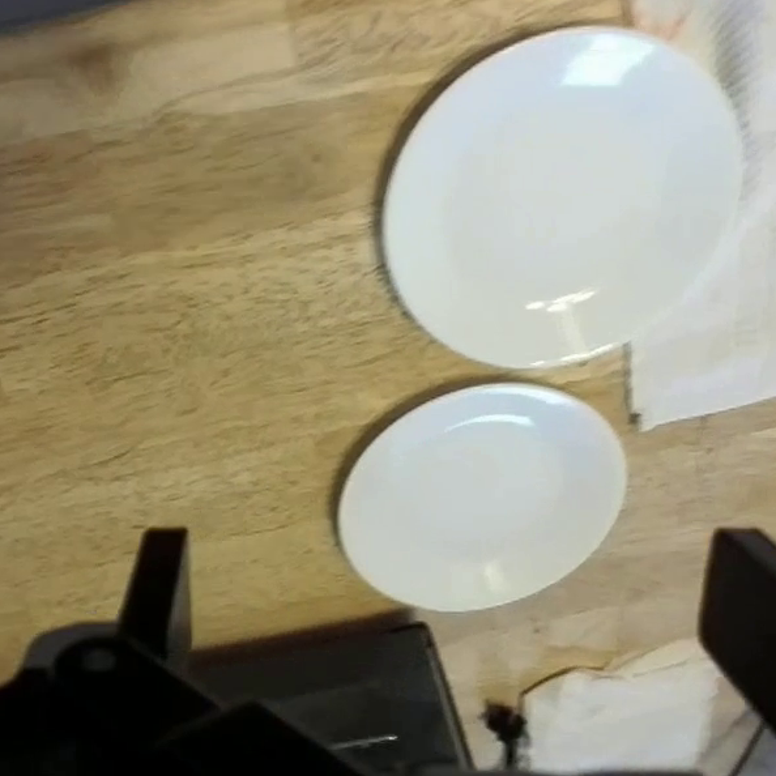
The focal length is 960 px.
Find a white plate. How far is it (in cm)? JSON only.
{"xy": [562, 190], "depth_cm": 46.2}
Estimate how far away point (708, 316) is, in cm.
51.9
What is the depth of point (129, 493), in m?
0.553
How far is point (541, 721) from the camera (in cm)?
71.5
